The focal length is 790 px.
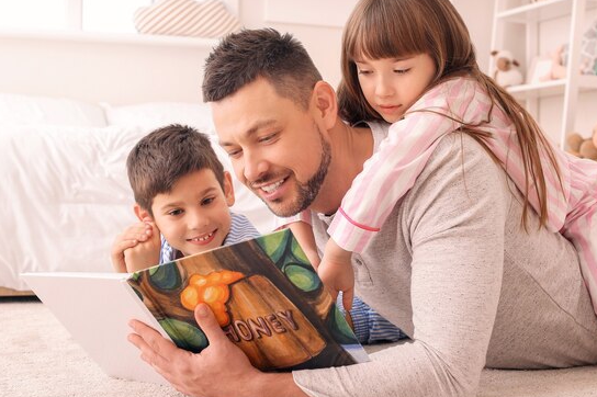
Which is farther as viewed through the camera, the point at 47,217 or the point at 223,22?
the point at 223,22

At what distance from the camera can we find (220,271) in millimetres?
1007

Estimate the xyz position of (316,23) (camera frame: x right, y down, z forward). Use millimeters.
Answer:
(103, -994, 4461)

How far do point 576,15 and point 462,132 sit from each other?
2843 millimetres

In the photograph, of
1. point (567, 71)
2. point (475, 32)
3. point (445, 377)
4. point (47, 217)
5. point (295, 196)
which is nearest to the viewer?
point (445, 377)

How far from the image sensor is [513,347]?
53.2 inches

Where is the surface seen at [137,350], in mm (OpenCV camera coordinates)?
(-249, 236, 1220)

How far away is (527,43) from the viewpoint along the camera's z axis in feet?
14.7

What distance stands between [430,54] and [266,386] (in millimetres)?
635

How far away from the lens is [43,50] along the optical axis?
4031mm

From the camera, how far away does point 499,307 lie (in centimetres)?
128

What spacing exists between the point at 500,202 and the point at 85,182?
67.5 inches

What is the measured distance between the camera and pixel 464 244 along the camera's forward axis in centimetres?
106

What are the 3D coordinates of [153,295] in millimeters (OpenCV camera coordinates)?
(-191, 127, 1031)

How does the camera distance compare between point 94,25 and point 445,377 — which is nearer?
point 445,377

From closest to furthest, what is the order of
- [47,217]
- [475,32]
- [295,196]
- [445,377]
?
[445,377]
[295,196]
[47,217]
[475,32]

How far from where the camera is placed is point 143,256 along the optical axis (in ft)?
5.76

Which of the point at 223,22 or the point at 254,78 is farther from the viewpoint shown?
the point at 223,22

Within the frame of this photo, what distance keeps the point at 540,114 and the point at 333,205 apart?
3334mm

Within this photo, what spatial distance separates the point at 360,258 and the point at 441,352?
0.33 metres

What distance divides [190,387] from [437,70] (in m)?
0.67

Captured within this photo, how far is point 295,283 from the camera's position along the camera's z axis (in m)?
1.01

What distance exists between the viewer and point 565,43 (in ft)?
13.6
